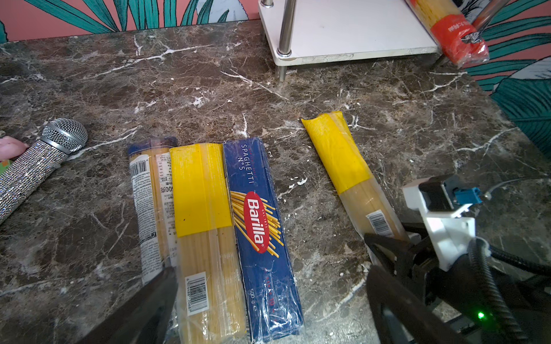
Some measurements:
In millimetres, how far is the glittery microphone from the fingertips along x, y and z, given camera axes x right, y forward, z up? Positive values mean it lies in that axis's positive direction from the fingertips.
(-319, 206, 92)

